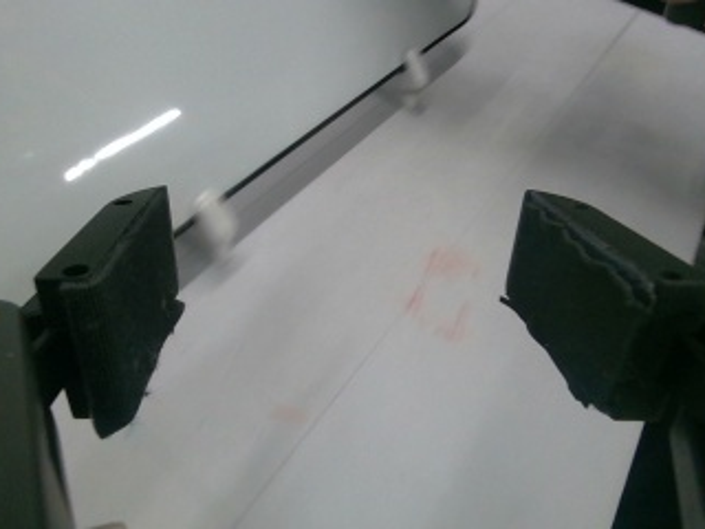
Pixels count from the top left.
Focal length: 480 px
I want to know how far the upright whiteboard @ (x=12, y=100) is from the camera. [cm] Number only. 14.1
What's the z-distance of point (x=624, y=36) from the camera, in cm? Number only. 44.7
Compute the depth of point (x=523, y=42) in camera coordinates. [cm] Number only. 40.1
Tell me the distance from the viewpoint to point (x=36, y=177). [cm] Number only. 14.7
I need to know: is point (x=12, y=236) nearer the camera than point (x=1, y=378) is? Write 1 for yes and 0 for no. 0
So how far away from us is point (x=335, y=481) in this picture, in cm? Number only. 17.1
depth of point (x=635, y=23)
[cm] Number only. 46.9
